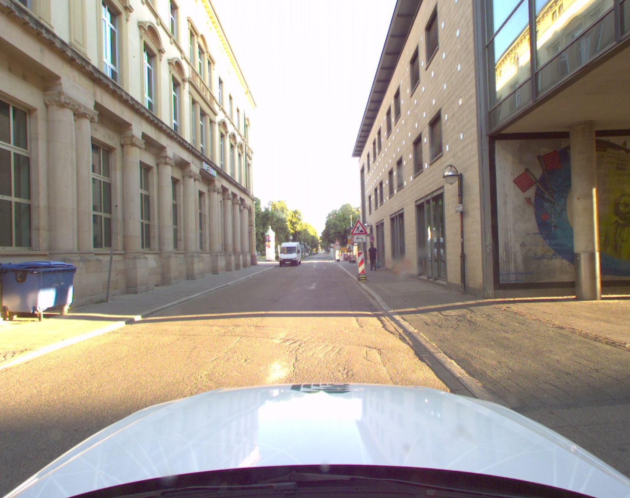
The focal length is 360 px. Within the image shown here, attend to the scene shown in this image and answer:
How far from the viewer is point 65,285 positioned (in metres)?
8.94

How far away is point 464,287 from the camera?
34.0ft

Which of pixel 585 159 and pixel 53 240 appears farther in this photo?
pixel 53 240

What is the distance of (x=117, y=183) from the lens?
13.5m

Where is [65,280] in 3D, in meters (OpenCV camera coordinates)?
(-6.22, 0.77, 8.92)

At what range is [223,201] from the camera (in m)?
27.8

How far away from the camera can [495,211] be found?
923cm

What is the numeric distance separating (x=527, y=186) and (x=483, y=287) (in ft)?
9.21

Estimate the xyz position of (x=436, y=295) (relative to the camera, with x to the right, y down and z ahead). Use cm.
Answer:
(350, 133, 1034)

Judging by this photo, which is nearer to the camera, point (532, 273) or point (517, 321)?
point (517, 321)

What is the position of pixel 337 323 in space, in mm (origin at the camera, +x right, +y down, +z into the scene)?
(469, 1573, 7676)

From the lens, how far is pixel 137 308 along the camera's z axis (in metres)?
10.4

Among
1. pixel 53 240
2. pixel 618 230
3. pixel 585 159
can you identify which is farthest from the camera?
pixel 53 240

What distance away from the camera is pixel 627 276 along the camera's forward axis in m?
9.18

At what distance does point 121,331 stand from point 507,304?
8563mm

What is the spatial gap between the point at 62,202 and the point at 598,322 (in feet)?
41.9

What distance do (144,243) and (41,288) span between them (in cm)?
776

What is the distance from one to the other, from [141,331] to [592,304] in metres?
9.68

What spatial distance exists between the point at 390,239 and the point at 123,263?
1465 centimetres

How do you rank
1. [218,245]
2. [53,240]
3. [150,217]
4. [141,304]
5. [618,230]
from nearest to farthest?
[618,230]
[53,240]
[141,304]
[150,217]
[218,245]

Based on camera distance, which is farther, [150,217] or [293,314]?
[150,217]

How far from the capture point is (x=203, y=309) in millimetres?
10007

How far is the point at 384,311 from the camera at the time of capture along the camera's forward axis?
9016mm
